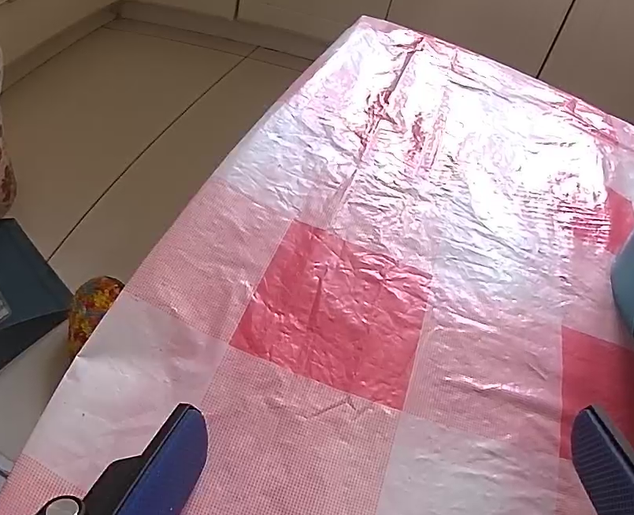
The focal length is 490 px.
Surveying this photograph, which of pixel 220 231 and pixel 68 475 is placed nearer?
pixel 68 475

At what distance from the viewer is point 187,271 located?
15.1 centimetres

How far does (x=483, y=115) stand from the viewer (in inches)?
10.08

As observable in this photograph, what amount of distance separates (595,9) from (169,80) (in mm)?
948

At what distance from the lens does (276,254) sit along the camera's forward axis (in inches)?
6.46

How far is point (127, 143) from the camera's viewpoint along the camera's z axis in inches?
33.90

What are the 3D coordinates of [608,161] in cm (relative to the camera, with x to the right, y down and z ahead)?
(17.9, -6.3, 25.9)

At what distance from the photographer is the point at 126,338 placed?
0.434ft

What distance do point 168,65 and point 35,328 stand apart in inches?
28.76

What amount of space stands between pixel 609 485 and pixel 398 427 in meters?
0.064

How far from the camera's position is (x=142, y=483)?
0.083 m

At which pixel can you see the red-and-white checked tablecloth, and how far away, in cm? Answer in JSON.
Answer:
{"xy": [390, 269], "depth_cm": 17.0}

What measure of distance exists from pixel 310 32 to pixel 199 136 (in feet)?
1.362

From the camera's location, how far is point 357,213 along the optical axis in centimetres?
18.5

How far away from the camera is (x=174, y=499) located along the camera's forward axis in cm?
9.4

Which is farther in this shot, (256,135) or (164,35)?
(164,35)

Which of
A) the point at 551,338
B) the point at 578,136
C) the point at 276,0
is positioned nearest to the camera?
the point at 551,338

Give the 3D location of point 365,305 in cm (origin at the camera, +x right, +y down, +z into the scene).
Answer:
(1.6, 1.6, 15.9)
